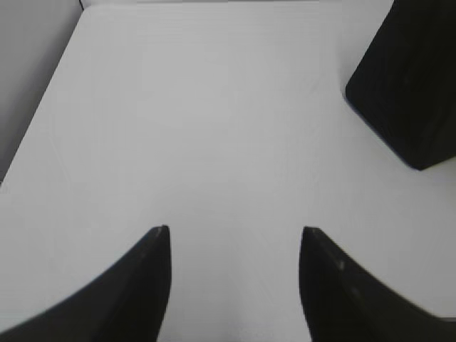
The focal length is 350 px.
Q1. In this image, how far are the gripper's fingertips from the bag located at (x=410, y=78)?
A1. Approximately 0.368 metres

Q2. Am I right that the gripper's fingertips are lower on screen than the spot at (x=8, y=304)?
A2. No

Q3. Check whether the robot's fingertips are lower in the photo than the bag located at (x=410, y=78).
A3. Yes

